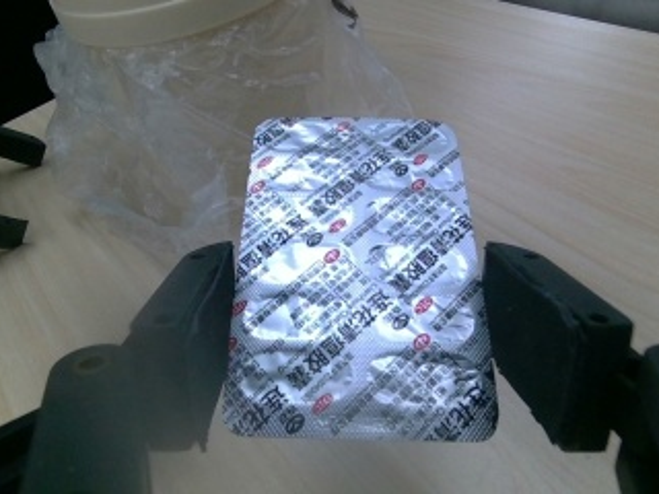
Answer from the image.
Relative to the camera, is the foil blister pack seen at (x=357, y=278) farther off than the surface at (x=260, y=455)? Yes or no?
No
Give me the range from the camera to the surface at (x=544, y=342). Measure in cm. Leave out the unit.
7.5
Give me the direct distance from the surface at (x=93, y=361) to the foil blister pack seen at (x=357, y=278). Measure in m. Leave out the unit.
0.049
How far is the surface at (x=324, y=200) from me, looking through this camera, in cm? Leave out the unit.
9.9
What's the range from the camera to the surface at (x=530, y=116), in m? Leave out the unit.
0.309
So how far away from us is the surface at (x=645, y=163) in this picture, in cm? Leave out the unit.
26.6
